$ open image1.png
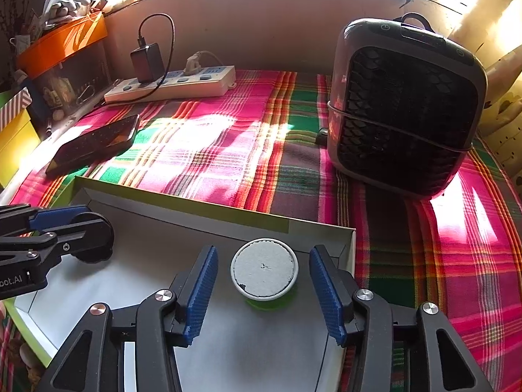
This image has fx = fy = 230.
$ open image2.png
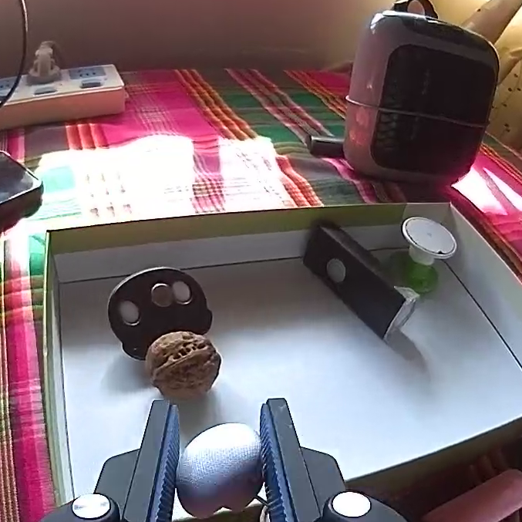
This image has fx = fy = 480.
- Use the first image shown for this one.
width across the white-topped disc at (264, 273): 0.034 metres
